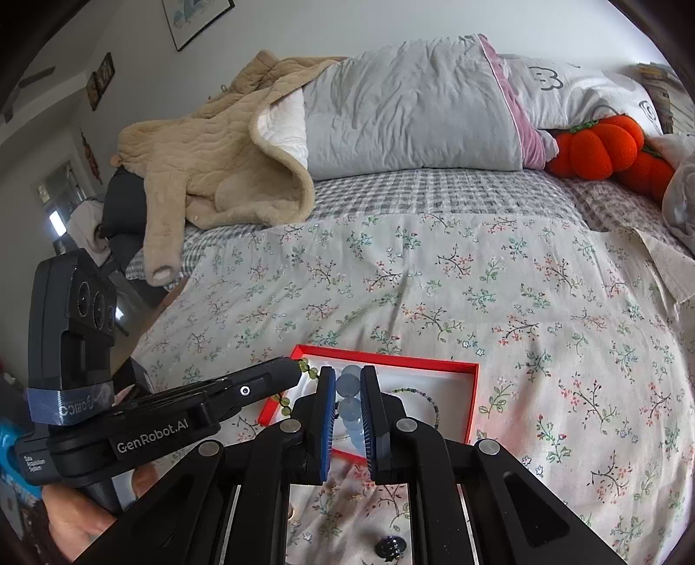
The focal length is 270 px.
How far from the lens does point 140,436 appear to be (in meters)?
0.06

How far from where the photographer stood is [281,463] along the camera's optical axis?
64mm

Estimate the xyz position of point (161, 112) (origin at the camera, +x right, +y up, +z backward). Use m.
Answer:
(-1.084, 1.120, -0.945)

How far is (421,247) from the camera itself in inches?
15.49

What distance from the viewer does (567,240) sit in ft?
0.99

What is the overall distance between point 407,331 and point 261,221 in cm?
41.5

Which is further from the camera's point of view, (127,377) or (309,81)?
(309,81)

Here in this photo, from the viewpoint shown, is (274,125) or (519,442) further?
(274,125)

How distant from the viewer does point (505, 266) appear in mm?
335

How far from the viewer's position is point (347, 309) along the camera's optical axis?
1.240ft

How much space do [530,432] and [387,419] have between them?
189 mm

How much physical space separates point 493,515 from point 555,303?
336 millimetres

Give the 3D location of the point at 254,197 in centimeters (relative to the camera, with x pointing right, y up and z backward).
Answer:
(-27.7, 32.1, -70.8)

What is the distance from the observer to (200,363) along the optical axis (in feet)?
1.19

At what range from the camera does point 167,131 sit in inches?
30.66

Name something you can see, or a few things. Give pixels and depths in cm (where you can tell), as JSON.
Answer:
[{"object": "dark bead bracelet", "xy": [428, 398]}, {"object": "red jewelry box", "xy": [460, 370], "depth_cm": 20.1}, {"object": "pale blue bead bracelet", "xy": [349, 407]}, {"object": "green bead bracelet", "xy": [309, 370]}, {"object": "beige blanket", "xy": [216, 165], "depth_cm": 77.8}]

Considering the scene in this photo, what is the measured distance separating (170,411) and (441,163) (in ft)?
2.29

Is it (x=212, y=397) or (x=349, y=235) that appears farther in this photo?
(x=349, y=235)
